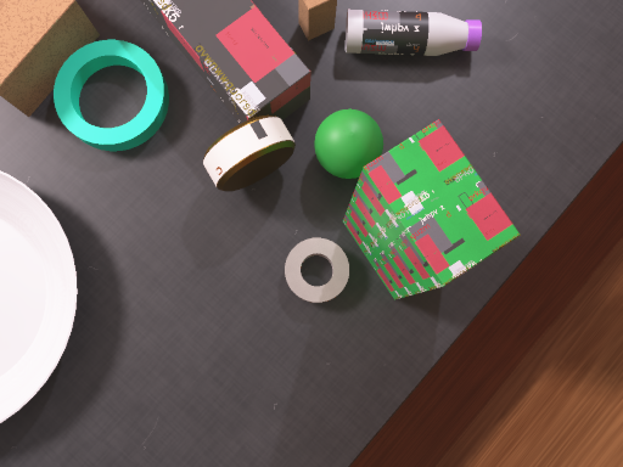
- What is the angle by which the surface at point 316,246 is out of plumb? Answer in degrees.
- ~89°.
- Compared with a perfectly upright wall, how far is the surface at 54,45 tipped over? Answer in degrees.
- ~0°.
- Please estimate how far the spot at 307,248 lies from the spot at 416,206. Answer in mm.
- ~211 millimetres.
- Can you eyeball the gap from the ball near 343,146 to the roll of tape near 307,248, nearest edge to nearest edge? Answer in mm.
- ~61 millimetres.
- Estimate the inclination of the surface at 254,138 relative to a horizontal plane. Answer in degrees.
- ~12°.
